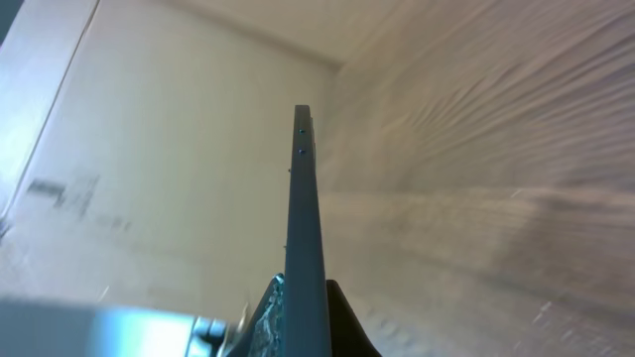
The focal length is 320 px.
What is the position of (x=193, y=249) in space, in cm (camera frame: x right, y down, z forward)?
(-31.4, 18.9, 83.7)

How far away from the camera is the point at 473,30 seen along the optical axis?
375 mm

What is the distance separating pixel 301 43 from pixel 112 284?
0.77m

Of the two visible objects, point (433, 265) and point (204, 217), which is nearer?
point (433, 265)

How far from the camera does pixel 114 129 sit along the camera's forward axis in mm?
819

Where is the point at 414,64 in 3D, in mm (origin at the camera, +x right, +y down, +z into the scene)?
(155, -174, 500)

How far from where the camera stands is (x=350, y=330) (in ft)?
0.21

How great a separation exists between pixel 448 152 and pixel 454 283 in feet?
0.47

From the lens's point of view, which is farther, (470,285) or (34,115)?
(34,115)

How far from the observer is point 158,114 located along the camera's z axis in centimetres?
84.9

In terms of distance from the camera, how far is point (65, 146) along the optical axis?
0.79 m

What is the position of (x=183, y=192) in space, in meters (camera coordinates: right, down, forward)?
(-0.345, 0.042, 0.843)

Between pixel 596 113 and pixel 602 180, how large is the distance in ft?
0.16

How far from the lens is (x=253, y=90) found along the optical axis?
3.019 feet

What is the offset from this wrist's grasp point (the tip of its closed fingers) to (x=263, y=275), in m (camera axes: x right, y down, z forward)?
(-0.139, 0.233, 0.782)

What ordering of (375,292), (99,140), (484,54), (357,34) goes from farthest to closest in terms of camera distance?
(99,140)
(357,34)
(375,292)
(484,54)

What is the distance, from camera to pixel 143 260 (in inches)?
31.69

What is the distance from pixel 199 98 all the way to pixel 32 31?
428mm

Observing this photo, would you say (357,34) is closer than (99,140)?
Yes

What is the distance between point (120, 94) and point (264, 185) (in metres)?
0.44

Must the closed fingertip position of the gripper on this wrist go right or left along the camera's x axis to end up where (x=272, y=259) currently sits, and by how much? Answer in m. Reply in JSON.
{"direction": "left", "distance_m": 0.116}

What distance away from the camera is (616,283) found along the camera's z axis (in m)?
0.19

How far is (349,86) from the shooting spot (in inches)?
31.52

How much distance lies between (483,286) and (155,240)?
0.78 metres

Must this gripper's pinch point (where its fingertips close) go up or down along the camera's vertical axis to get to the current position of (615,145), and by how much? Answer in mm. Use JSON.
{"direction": "up", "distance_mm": 55}

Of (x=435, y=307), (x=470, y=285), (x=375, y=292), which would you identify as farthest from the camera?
(x=375, y=292)

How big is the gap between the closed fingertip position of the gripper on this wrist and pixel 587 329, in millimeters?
203
